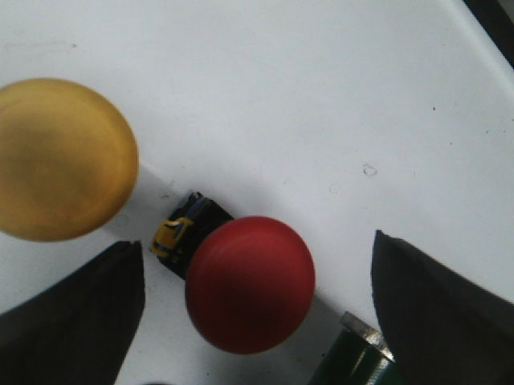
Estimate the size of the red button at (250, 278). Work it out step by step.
Real span ≈ 3.8 cm
Endpoints: (250, 216), (250, 352)
Span in pixels = 352 - 216 = 136 px
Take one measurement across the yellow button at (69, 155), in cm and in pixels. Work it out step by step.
Real span ≈ 3.7 cm
Endpoints: (69, 82), (69, 237)
Span in pixels = 237 - 82 = 155 px
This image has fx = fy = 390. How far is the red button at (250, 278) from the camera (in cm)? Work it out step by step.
Depth = focal length * real span / span in pixels = 390 * 3.8 / 136 = 10.9 cm
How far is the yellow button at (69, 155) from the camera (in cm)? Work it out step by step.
Depth = focal length * real span / span in pixels = 390 * 3.7 / 155 = 9.3 cm
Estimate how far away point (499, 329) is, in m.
0.07
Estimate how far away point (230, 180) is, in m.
0.18
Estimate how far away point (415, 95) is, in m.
0.22
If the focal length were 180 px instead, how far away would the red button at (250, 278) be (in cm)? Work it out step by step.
Depth = focal length * real span / span in pixels = 180 * 3.8 / 136 = 5.0 cm
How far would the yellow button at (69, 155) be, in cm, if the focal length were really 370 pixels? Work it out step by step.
Depth = focal length * real span / span in pixels = 370 * 3.7 / 155 = 8.8 cm
